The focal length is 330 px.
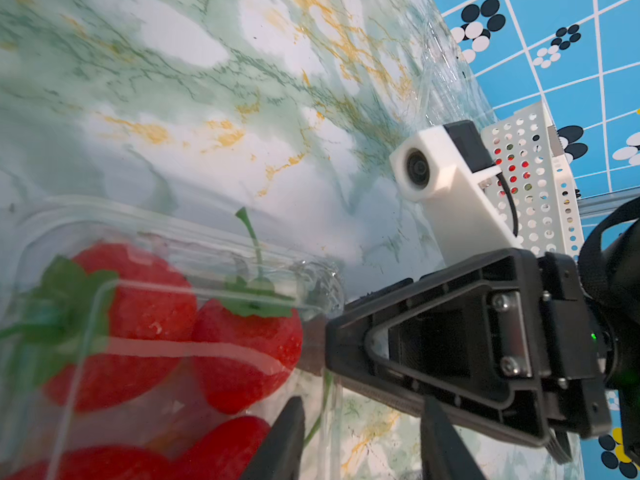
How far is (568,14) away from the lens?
0.407m

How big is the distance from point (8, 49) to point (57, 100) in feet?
0.053

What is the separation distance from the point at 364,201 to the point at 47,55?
164 millimetres

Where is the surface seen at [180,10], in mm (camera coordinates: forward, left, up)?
(150, 61, 96)

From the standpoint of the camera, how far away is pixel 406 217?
26.0cm

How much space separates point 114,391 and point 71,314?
2.4 centimetres

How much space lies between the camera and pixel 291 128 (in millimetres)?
186

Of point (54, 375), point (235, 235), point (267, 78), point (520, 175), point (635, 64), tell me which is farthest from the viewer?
point (635, 64)

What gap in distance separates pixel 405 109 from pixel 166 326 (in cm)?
25.6

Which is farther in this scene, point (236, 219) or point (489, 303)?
point (236, 219)

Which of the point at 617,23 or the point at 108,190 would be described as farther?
the point at 617,23

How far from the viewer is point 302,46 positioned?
7.95 inches

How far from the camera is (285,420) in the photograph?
0.278 ft

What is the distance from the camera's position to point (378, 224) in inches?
9.10

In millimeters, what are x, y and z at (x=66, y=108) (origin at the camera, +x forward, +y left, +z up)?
(118, 83, 41)

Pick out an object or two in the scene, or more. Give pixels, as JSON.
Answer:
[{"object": "clear container", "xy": [83, 279]}]

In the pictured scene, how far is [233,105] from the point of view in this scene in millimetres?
162

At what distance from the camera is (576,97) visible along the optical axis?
515 millimetres
